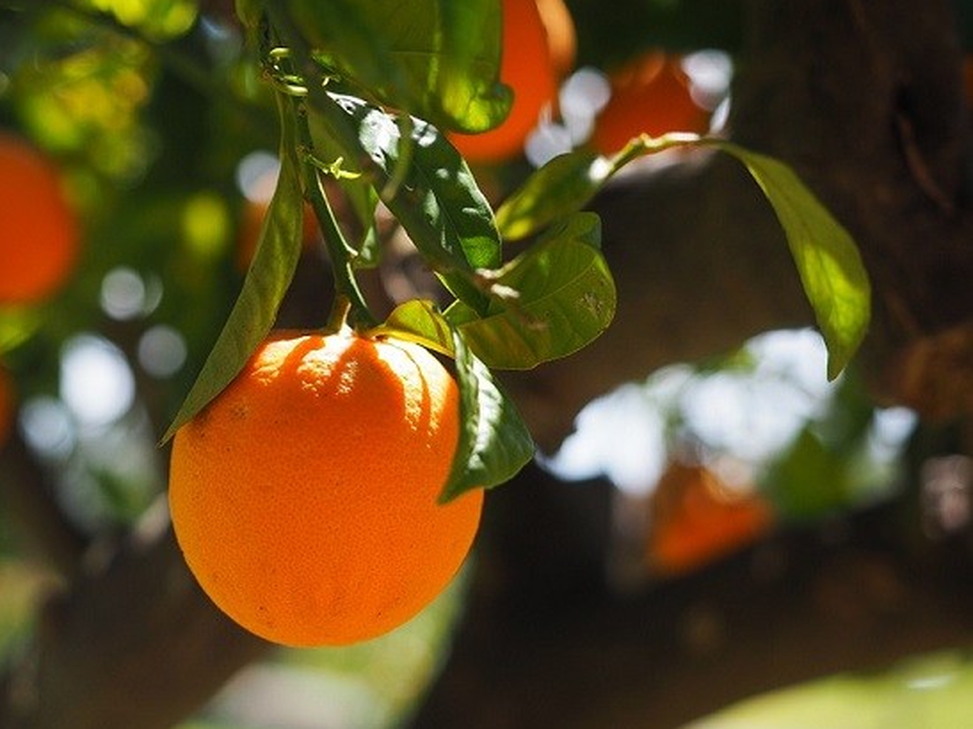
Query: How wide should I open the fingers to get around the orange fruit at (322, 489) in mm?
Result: 72 millimeters
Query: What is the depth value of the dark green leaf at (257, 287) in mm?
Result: 523 millimeters
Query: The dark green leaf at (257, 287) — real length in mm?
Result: 82 millimeters
